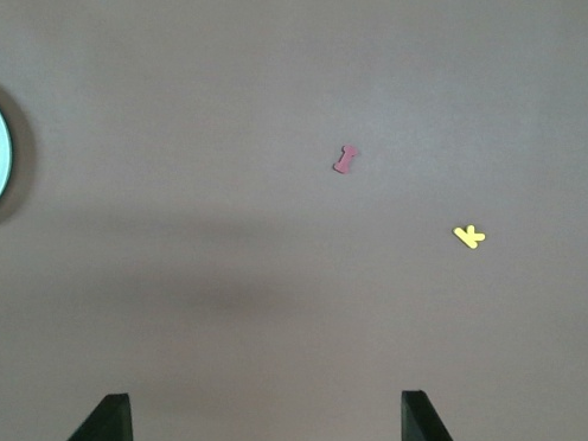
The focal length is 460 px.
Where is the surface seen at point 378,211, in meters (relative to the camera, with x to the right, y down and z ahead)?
(0.103, -0.011, 0.557)

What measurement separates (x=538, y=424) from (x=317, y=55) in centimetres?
54.1

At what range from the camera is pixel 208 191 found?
56.2cm

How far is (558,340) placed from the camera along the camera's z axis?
1.853 ft

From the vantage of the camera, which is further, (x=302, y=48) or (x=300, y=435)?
(x=300, y=435)

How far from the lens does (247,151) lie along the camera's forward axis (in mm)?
555

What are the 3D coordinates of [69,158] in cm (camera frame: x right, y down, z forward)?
(-27.6, -7.6, 56.4)

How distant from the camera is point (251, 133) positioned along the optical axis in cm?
55.3

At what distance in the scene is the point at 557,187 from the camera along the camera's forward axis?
1.791ft

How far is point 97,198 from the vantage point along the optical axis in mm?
568

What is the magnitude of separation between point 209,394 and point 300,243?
23.0cm

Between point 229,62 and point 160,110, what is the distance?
0.101m

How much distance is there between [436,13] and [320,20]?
135 millimetres

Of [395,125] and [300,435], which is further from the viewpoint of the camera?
[300,435]

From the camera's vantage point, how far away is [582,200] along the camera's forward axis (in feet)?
1.792

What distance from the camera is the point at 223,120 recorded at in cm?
55.3

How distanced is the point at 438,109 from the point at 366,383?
0.350m

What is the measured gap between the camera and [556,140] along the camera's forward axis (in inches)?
21.27

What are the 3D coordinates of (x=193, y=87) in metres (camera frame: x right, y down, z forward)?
(-0.120, -0.159, 0.550)

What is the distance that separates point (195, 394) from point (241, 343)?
0.093 metres
